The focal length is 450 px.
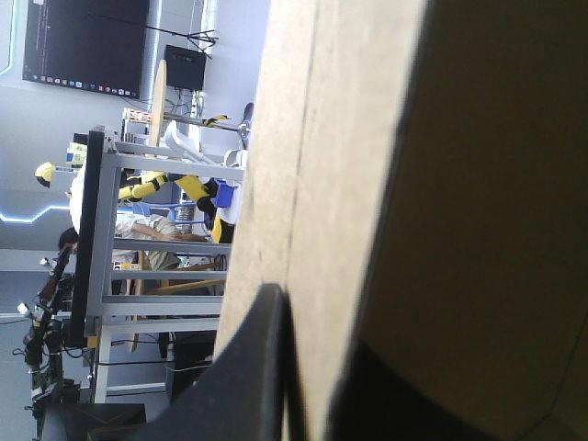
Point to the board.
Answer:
(441, 184)

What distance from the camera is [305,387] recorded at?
82 mm

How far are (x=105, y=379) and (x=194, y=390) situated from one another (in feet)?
7.220

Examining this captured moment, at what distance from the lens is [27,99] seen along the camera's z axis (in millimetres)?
4771

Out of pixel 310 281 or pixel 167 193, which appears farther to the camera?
pixel 167 193

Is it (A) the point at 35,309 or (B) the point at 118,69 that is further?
(B) the point at 118,69

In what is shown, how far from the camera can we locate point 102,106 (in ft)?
16.440

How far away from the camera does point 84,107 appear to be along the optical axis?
16.264ft

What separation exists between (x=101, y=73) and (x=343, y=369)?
5.479 metres

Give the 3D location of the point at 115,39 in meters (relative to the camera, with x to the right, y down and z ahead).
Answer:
(-1.888, -1.720, 4.948)

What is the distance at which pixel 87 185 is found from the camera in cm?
161.2

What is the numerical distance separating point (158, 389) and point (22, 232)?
133.83 inches

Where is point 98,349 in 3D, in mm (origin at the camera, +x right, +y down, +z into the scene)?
(-817, 648, 1958)

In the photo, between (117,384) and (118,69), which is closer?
(117,384)

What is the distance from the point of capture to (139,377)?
88.23 inches

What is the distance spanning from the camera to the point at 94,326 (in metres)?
1.862

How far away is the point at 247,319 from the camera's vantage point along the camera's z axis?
0.320ft

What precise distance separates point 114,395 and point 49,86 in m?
3.798
